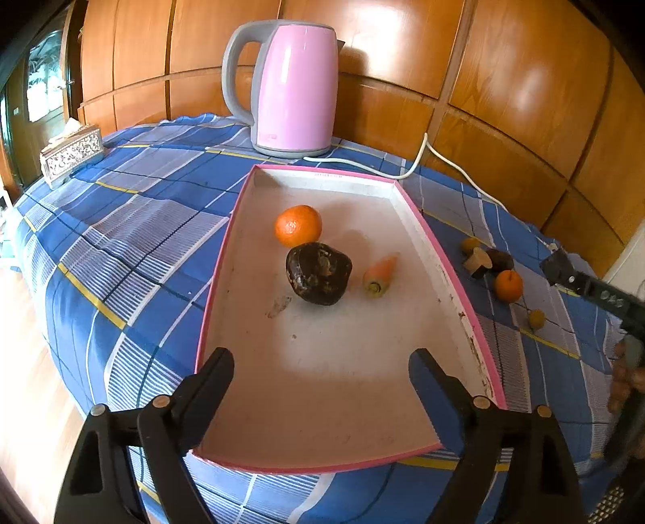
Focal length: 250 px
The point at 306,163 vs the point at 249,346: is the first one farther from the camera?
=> yes
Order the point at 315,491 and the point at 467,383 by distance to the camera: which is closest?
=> the point at 315,491
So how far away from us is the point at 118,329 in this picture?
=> 139 millimetres
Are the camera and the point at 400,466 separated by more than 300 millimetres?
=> no
